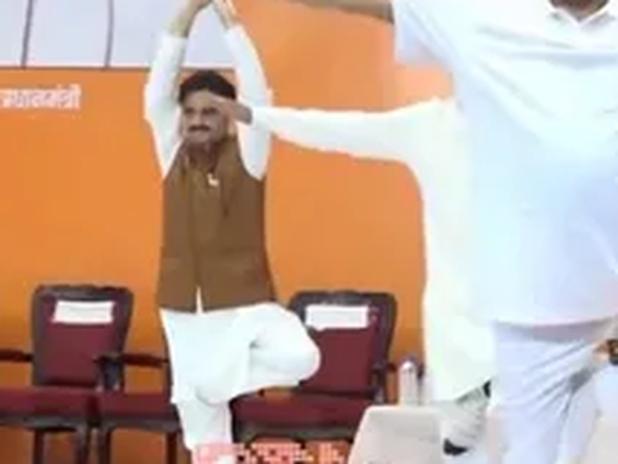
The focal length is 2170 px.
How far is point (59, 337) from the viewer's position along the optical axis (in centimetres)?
1090

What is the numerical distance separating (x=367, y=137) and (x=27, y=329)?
521 centimetres

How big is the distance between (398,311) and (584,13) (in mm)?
6410

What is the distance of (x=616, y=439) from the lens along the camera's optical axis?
896 centimetres

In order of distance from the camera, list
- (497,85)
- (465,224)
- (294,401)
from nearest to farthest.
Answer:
(497,85) → (465,224) → (294,401)

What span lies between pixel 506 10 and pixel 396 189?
6.41 meters

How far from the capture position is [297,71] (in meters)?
11.1

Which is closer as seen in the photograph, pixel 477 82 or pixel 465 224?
pixel 477 82

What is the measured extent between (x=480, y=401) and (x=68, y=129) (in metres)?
5.24

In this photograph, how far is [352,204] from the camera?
1105cm

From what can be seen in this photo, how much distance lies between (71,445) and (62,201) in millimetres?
1282

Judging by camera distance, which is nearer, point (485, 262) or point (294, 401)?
point (485, 262)

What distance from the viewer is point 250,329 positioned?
7.58 metres

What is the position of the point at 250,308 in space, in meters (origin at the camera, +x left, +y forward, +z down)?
(0.20, 7.60, 0.27)

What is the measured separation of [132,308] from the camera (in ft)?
36.4

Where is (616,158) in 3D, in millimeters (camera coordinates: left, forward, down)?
(-628, 4400, -152)

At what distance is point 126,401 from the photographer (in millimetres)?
10310

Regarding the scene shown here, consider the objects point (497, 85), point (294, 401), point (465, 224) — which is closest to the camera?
point (497, 85)

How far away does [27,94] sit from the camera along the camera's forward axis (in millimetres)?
11642

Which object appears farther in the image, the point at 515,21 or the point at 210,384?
the point at 210,384

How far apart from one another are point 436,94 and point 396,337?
1.24m

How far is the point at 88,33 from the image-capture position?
1151 centimetres

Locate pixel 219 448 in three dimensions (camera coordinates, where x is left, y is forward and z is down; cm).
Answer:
(32, 775, 77)
